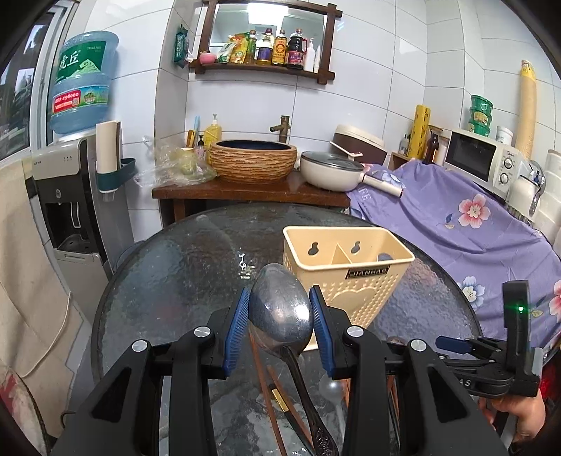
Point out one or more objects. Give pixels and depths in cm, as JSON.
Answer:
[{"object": "purple floral cloth", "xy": [452, 218], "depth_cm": 71.1}, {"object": "cream perforated plastic utensil caddy", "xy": [354, 276], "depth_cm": 19.7}, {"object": "large steel spoon", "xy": [280, 312], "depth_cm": 10.5}]

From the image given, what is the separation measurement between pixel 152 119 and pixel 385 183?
958 millimetres

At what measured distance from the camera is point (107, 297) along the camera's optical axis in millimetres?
274

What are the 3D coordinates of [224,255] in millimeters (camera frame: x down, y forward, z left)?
(40, 432, 116)

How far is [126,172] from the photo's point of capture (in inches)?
23.20

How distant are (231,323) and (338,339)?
0.046 metres

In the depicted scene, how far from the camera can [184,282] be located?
0.348m

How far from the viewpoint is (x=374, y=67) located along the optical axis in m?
0.910

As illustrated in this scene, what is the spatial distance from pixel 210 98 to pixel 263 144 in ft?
1.340

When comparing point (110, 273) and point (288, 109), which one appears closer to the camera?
point (110, 273)

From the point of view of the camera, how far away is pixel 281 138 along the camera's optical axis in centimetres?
104.1

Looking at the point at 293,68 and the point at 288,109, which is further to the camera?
the point at 288,109

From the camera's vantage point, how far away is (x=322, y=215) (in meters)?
0.668

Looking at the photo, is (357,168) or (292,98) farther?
(292,98)

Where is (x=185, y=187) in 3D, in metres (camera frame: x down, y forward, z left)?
(-0.188, 0.759, 0.365)

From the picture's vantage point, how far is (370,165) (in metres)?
0.960

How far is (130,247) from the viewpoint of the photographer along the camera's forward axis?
82.5cm

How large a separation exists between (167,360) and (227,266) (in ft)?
1.133
